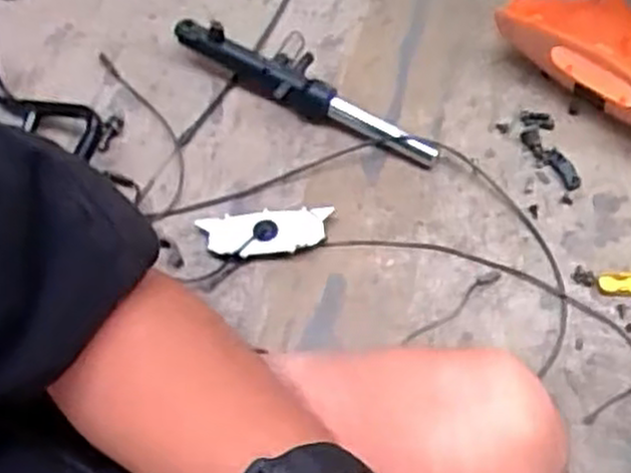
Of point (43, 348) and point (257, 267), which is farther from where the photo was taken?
point (257, 267)

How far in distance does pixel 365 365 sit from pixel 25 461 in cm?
17.7

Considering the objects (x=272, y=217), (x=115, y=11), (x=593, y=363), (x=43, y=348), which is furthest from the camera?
(x=115, y=11)

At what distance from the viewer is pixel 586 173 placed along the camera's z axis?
2.951 ft

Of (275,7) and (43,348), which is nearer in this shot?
(43,348)

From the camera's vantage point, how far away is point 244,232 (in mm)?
883

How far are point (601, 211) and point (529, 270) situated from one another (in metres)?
0.12

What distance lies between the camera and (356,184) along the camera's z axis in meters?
0.93

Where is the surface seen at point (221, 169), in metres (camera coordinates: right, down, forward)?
(-0.105, -0.076, 0.942)

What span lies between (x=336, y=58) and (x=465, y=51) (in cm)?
16.1

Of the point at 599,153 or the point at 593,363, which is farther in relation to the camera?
the point at 599,153

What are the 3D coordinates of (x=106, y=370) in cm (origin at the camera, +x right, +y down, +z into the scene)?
(-9.0, 5.9, 35.4)

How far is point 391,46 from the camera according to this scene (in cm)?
99.8

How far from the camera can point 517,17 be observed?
35.36 inches

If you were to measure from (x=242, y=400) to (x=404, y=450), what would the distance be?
0.08 meters

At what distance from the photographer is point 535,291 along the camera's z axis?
0.84 metres

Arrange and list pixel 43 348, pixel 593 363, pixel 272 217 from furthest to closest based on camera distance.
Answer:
1. pixel 272 217
2. pixel 593 363
3. pixel 43 348

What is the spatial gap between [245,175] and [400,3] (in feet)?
1.01

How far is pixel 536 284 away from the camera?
0.85 m

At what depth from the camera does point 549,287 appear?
84.6cm

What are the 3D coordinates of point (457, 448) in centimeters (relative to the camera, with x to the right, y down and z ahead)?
(6.5, 9.7, 34.3)

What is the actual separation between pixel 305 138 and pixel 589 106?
349mm

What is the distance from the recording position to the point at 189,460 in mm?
332
